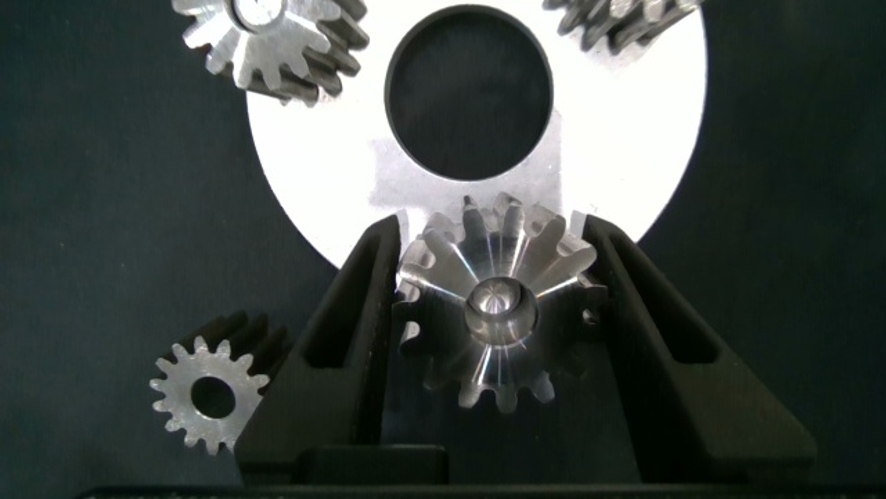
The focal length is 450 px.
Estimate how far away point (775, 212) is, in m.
0.14
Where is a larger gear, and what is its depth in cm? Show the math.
Pixel: (503, 297)
Endpoints: (452, 380), (541, 208)
Size in the image = sqrt((541 - 452)^2 + (380 - 208)^2) = 194 px
Physical size ≈ 4.4 cm
Depth = focal length * physical size / size in the image = 450 * 4.4 / 194 = 10.2 cm
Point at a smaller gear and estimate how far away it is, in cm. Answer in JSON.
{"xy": [211, 383], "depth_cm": 14.7}
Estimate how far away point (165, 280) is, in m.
0.16
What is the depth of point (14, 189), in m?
0.16
